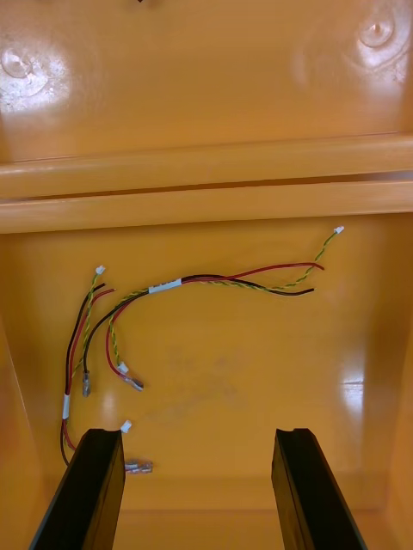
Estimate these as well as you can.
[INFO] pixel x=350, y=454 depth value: 28.1cm
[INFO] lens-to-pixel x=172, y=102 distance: 20.3cm
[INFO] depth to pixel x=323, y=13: 18.7cm
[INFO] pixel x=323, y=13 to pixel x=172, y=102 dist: 9.6cm
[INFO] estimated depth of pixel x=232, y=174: 15.4cm
